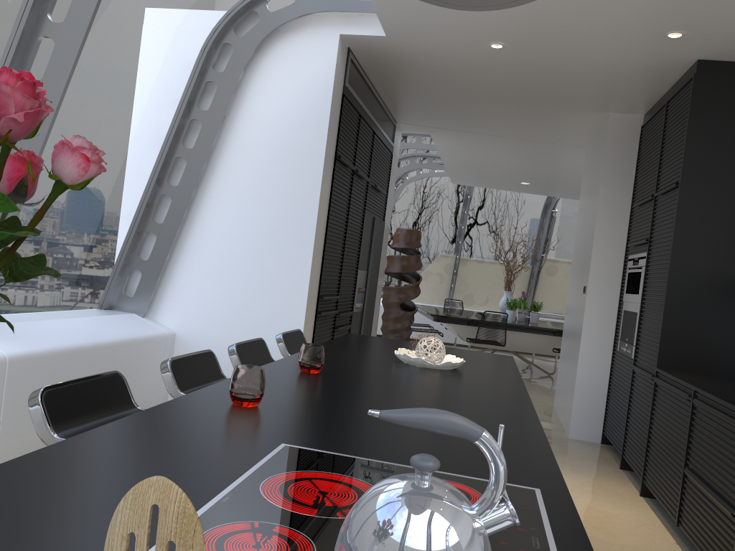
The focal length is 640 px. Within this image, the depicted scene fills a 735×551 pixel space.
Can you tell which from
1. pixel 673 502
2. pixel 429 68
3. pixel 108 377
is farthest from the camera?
pixel 429 68

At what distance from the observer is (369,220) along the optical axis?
6184 millimetres

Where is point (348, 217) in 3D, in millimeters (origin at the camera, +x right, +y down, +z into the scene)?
(-160, -494, 5370)

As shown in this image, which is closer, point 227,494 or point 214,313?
point 227,494

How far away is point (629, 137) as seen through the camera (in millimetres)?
5580

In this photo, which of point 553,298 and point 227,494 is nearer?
point 227,494

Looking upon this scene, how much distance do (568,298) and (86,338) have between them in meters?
4.98

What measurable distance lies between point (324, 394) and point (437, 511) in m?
1.23

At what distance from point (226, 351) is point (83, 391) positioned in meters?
2.85

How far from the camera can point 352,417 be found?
1752 mm

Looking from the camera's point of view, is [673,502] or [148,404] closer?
[673,502]

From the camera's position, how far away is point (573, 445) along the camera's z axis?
17.7 ft

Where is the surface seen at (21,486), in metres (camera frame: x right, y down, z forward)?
(-0.55, 0.34, 1.01)

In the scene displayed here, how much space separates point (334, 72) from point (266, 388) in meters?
3.09

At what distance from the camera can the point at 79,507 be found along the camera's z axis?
962 millimetres

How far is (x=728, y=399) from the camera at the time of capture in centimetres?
309

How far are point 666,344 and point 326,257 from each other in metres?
2.46

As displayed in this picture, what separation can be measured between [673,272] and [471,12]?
2.11 meters

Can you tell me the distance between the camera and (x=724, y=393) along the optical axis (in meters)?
3.29

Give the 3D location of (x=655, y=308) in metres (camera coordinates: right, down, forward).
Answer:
(2.01, 0.23, 4.43)

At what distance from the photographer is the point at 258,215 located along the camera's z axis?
462 cm

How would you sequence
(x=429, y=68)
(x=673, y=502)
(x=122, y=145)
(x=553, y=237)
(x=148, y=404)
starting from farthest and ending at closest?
1. (x=553, y=237)
2. (x=429, y=68)
3. (x=148, y=404)
4. (x=122, y=145)
5. (x=673, y=502)

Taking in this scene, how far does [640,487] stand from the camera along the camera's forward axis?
420 centimetres
